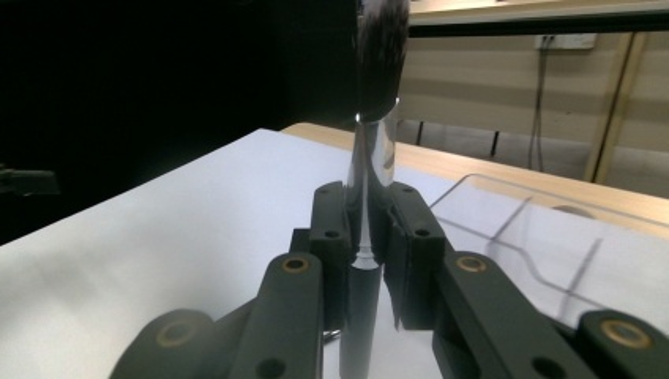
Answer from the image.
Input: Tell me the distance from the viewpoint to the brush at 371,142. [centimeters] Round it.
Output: 8
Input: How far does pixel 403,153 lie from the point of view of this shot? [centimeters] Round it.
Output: 55
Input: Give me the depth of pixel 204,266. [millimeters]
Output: 365
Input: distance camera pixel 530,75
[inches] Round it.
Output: 50
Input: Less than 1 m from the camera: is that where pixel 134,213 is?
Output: yes
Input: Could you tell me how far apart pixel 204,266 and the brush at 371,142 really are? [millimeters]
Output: 332
